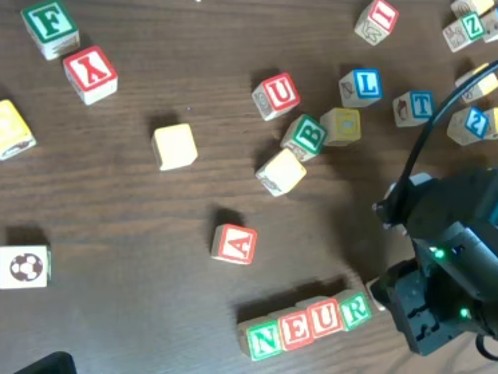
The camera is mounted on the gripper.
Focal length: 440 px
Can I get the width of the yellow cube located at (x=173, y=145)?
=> 3.2 centimetres.
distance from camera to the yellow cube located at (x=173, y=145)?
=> 36.0 centimetres.
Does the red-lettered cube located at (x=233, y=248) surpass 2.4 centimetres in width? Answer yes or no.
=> Yes.
